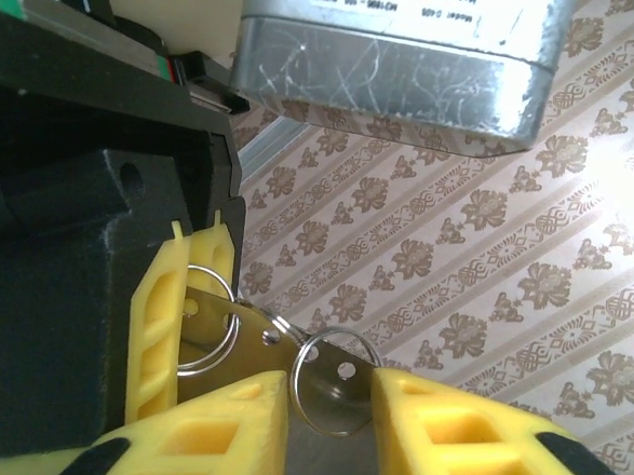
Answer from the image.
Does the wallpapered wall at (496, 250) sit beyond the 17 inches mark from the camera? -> yes
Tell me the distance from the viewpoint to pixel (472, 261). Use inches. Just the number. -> 25.3
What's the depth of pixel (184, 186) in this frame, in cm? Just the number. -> 9.4
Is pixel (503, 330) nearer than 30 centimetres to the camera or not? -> no
